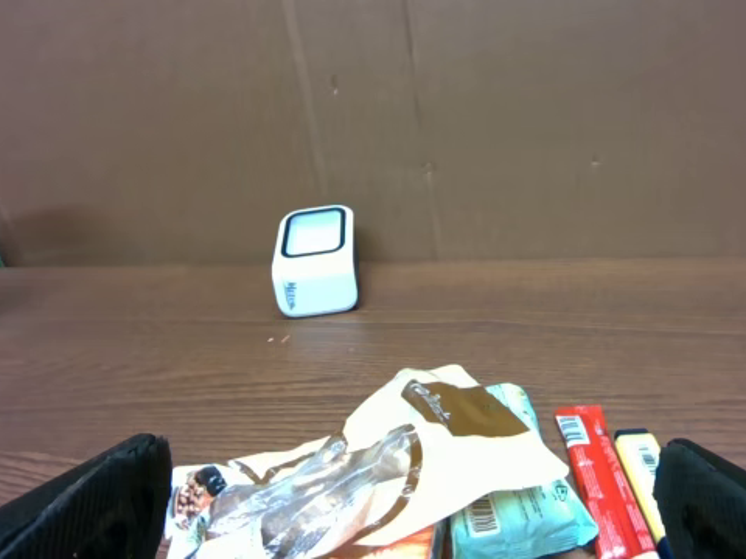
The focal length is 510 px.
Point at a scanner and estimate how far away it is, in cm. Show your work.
Location: (314, 261)
Endpoints: (272, 264), (353, 258)
Span in the image = √((353 - 272)² + (264 - 258)²) = 81 px
Real span ≈ 8.9 cm
Depth = focal length · real span / span in the image = 510 · 8.9 / 81 = 56.0 cm
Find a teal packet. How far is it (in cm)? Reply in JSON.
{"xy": [518, 517], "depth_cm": 26.6}
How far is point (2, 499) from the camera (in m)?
0.36
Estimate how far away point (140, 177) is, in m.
0.75
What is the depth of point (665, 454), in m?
0.09
